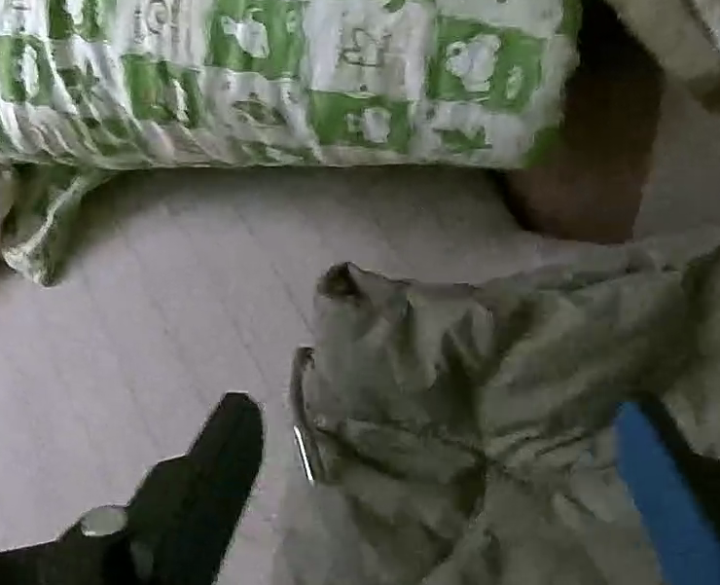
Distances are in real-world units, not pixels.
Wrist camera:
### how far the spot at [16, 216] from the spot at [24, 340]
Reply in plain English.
Measured in 3D, the distance from the spot at [16, 216] to the spot at [24, 340] is 87 millimetres.

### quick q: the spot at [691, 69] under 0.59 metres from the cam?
Yes.

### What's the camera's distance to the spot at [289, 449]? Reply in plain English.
From the lens, the spot at [289, 449] is about 289 millimetres away.

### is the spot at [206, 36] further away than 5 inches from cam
Yes.

